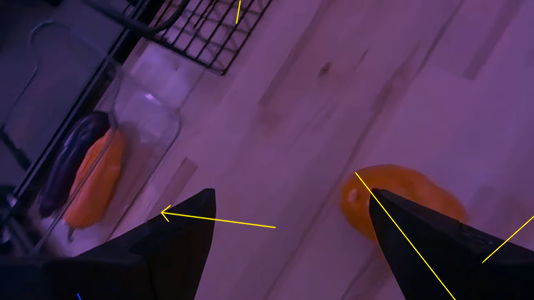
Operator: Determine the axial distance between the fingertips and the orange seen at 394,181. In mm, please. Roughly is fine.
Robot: about 82 mm
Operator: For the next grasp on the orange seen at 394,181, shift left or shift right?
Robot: right
